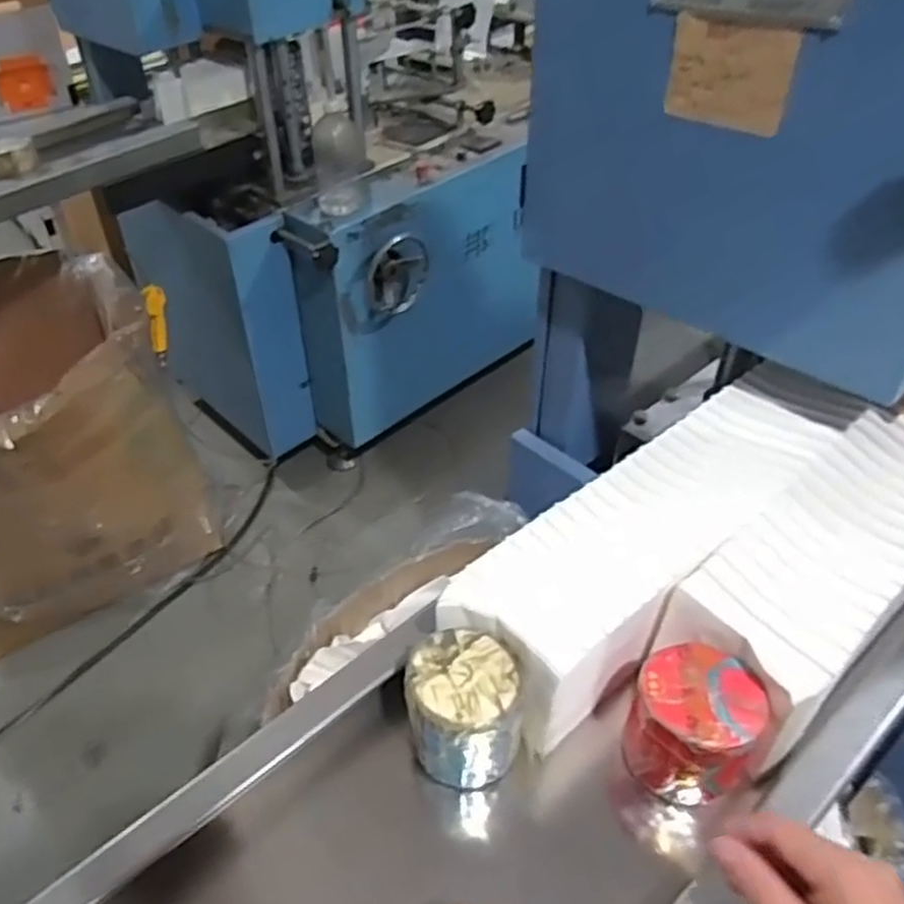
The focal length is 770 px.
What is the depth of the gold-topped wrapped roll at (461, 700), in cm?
59.8
